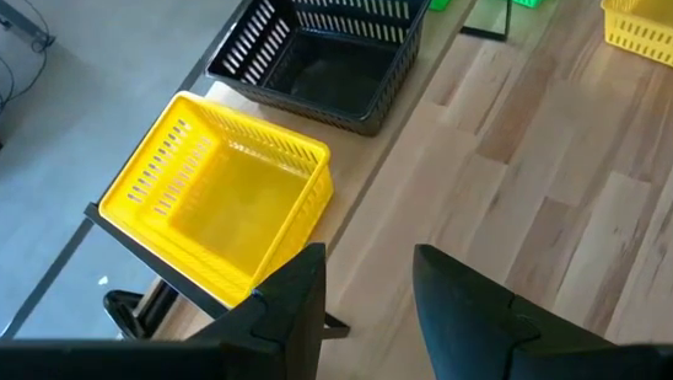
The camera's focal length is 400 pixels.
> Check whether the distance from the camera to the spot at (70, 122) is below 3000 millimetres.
Yes
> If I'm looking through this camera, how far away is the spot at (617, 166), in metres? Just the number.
0.386
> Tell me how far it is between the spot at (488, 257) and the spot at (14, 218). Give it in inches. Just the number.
92.9
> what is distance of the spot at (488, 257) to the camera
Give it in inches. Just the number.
15.4
